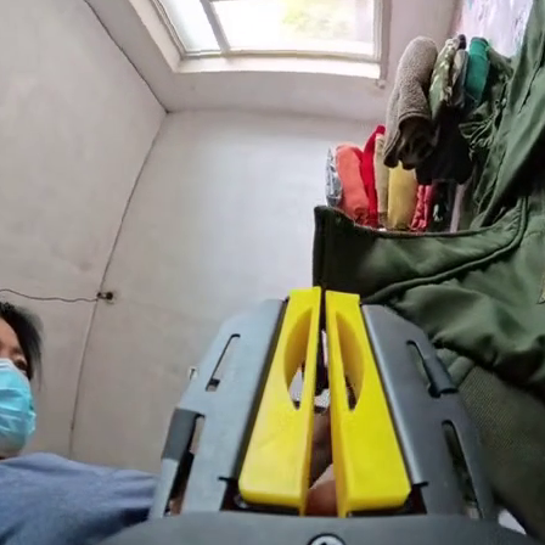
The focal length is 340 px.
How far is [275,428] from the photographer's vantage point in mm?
68

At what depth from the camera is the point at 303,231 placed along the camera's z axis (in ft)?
10.67

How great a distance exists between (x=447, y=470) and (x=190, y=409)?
56 millimetres

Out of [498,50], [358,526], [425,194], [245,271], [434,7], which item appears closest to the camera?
[358,526]

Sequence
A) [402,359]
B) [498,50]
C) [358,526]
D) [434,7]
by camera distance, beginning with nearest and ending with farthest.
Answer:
[358,526]
[402,359]
[498,50]
[434,7]

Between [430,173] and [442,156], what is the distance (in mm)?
123

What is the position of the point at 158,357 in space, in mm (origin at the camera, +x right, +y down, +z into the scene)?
(-1174, 845, 3335)

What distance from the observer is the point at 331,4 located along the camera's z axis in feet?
8.05

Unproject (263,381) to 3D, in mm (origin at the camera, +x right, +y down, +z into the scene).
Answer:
(-3, 26, 79)

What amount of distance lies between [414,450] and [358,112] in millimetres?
3861

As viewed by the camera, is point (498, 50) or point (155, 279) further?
point (155, 279)

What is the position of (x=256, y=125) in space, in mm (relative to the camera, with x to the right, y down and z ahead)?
(-217, -1663, 3700)

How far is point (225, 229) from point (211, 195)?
1.454ft

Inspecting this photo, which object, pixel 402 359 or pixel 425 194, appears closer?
pixel 402 359

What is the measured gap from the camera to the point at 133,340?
3427mm

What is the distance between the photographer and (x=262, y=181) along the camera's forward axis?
3523 mm

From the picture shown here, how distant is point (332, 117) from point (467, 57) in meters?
2.92

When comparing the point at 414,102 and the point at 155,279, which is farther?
the point at 155,279

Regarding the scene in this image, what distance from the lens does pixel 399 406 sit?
68 millimetres

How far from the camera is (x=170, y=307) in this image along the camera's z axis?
11.227 feet

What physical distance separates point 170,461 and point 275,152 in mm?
3752

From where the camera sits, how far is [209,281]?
133.86 inches

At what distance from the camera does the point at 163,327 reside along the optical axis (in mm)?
3391
